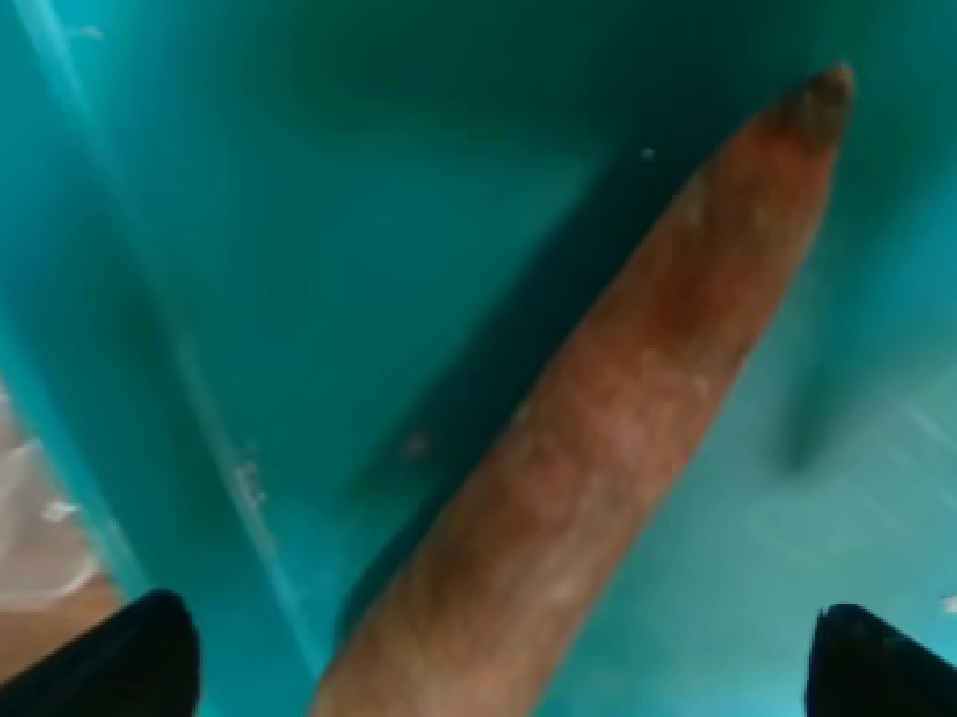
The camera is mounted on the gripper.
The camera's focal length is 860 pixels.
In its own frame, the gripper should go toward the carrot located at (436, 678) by one centimetre to the left and one centimetre down.
